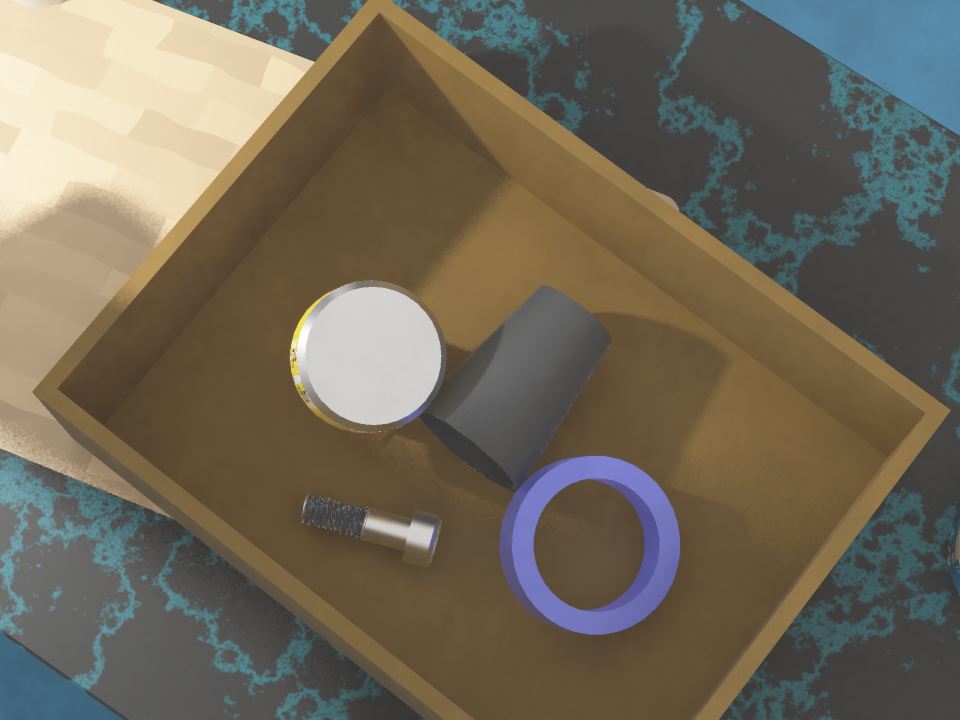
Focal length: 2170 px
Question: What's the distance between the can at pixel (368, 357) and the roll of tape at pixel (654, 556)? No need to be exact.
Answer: Straight line: 0.2 m.

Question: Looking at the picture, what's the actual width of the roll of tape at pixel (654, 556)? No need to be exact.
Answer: I'd say 0.1 m.

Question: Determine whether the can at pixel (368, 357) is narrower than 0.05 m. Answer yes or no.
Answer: No

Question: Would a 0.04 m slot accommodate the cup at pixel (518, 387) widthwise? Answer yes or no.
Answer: No

